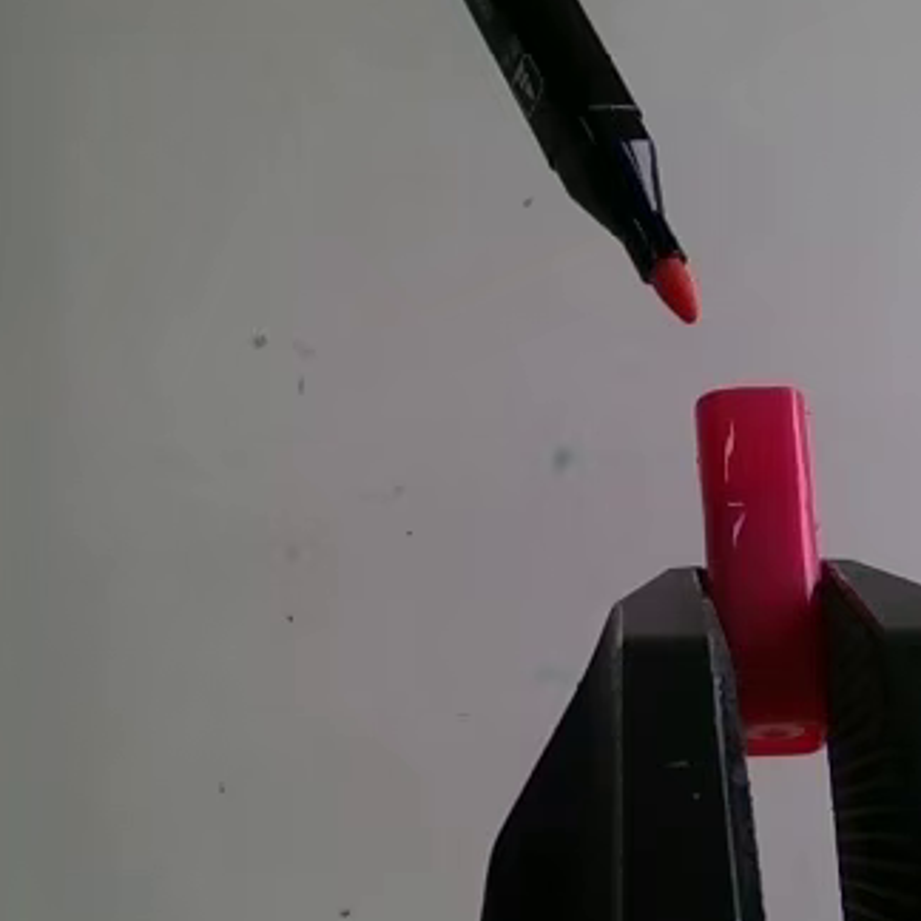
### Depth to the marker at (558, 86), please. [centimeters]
About 11.8 centimeters

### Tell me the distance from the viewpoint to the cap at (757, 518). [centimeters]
About 10.1 centimeters

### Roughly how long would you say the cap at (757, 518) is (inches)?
About 1.3 inches

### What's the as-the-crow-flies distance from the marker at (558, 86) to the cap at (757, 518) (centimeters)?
About 5.2 centimeters

